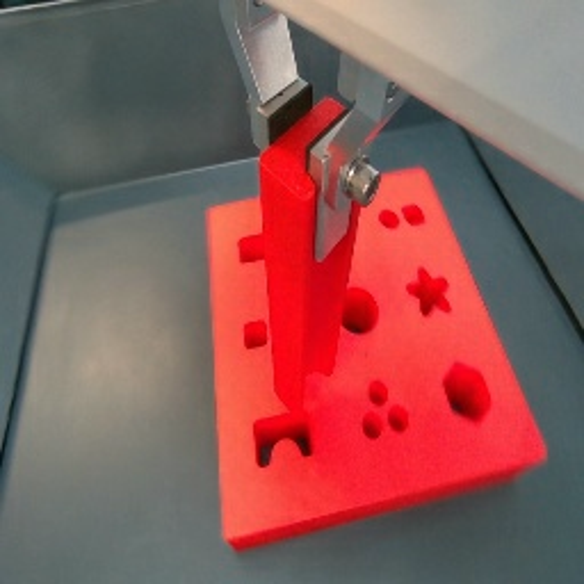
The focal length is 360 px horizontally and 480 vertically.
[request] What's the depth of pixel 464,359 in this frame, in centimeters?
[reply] roughly 27.7 centimeters
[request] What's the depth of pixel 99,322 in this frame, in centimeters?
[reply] roughly 35.5 centimeters
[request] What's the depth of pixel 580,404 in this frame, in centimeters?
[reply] roughly 31.0 centimeters
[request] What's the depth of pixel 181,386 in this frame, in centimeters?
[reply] roughly 32.4 centimeters
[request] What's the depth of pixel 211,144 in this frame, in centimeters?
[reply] roughly 43.8 centimeters
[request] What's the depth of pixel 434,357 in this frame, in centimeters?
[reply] roughly 27.8 centimeters
